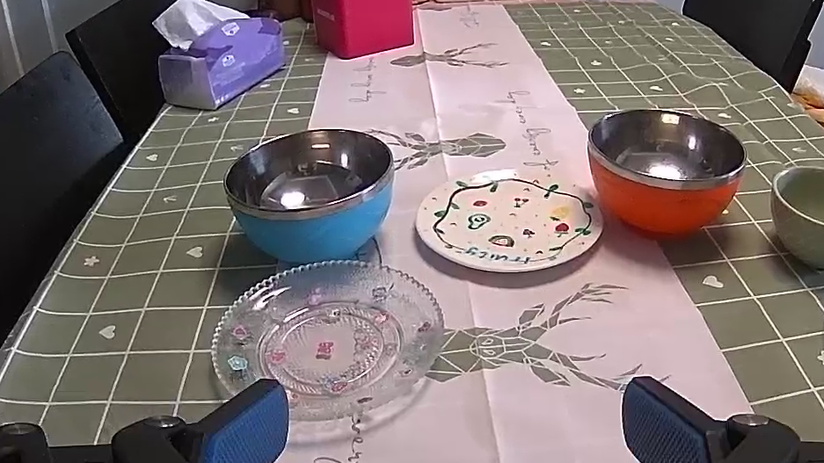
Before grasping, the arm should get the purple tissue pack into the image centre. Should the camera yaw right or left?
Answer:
left
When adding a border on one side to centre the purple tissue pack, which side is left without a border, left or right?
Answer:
right
